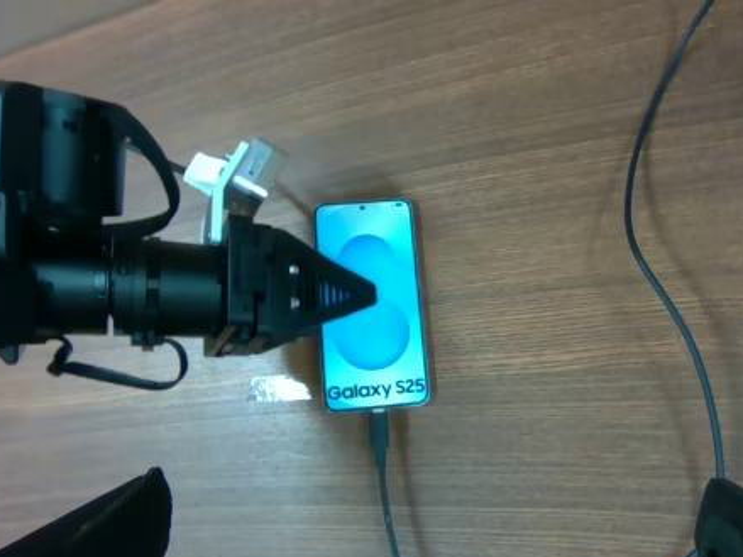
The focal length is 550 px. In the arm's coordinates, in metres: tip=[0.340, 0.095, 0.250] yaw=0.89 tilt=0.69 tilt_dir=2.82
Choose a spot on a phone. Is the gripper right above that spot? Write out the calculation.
Phone: pixel (376, 371)
Where the gripper would land: (550, 443)
Error right in the picture ≈ -0.110 m
Error up in the picture ≈ 0.045 m
Picture right, in the arm's axes = (cos(yaw), sin(yaw)) = (cos(0.89), sin(0.89)) = (0.629, 0.777)
Picture up, in the arm's axes = (-sin(yaw), cos(yaw)) = (-0.777, 0.629)
Move = error right × picture right + error up × picture up = -0.110 × (0.629, 0.777) + 0.045 × (-0.777, 0.629) = (-0.104, -0.057) m
New position = tip + move = (0.340, 0.095) + (-0.104, -0.057) = (0.236, 0.038) m
Distance to move = √((-0.104)² + (-0.057)²) = 0.119 m
Lined up (within 0.02 m)? 0.119 ≥ 0.02, so no
